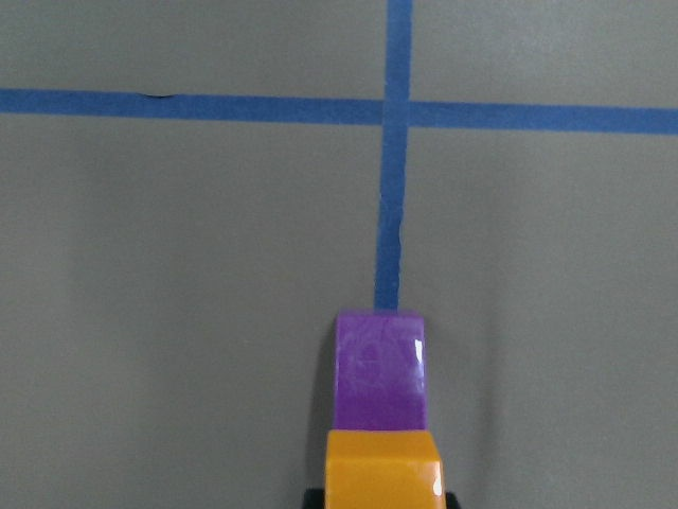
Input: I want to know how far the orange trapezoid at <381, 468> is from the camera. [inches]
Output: 5.2 inches
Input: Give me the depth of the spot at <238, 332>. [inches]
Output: 7.8 inches
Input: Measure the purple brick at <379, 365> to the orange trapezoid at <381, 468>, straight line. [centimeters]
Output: 4.1 centimeters
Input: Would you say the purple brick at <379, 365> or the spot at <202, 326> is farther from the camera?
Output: the spot at <202, 326>
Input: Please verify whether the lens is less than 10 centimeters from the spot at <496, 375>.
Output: no
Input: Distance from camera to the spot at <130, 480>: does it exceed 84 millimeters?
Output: yes
